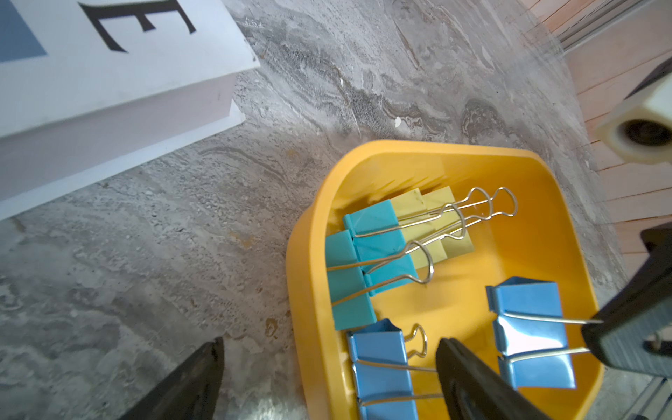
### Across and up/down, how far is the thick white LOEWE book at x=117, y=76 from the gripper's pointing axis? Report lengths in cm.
7.2 centimetres left, then 9.0 centimetres up

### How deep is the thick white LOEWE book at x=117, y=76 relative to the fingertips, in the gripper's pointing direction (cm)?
Roughly 2.7 centimetres

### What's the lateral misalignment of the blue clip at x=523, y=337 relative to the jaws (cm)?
10.1 centimetres right

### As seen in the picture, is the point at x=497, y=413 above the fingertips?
No

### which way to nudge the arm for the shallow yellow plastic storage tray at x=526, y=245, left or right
Right

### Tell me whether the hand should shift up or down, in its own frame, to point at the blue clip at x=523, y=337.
Down

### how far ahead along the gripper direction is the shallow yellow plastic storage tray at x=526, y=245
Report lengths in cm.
Roughly 11.5 centimetres

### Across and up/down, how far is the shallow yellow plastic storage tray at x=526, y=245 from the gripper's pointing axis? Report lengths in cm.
17.6 centimetres right, then 3.4 centimetres down

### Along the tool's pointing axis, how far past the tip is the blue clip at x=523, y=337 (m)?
Roughly 0.020 metres

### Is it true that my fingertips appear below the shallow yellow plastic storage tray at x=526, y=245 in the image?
Yes

